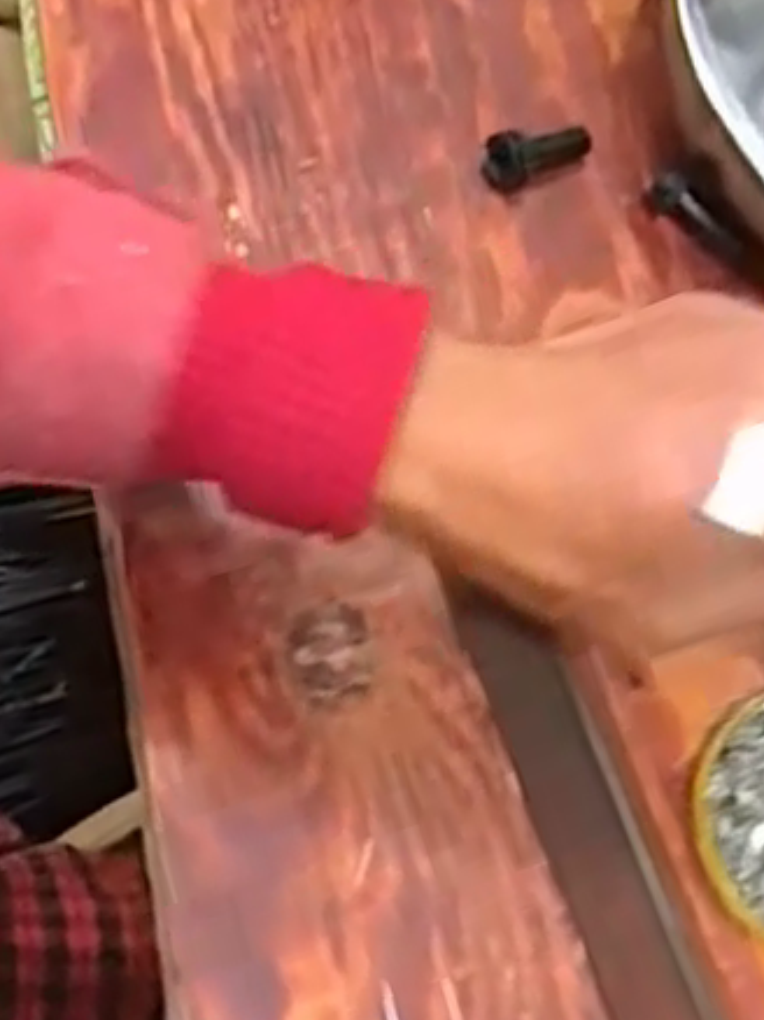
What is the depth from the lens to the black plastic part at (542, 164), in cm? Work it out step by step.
Opposite edges: (481, 176), (589, 133)
Actual size parallel to the image plane ≈ 4.0 cm
Size in pixels = √((589 − 481)² + (176 − 133)²) = 116 px
Focal length ≈ 1440 px
Depth = focal length × actual size ÷ size in pixels = 1440 × 4.0 ÷ 116 = 49.7 cm
